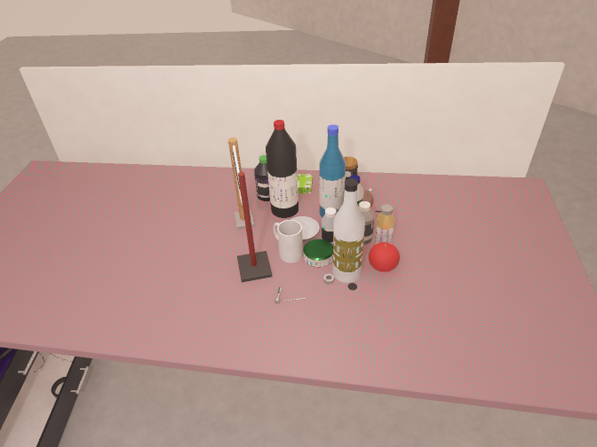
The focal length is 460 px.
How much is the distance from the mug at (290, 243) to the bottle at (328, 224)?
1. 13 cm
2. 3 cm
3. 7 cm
1.
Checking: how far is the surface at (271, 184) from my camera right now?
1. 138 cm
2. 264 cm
1.
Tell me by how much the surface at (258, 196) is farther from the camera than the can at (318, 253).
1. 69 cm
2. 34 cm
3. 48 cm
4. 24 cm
4.
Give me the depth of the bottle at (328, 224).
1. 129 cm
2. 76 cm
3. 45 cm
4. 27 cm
1.
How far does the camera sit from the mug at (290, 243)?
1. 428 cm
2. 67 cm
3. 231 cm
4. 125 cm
4.
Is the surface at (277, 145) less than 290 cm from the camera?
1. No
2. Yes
2.
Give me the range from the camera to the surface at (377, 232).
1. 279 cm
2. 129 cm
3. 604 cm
2.
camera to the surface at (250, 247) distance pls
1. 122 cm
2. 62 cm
1.
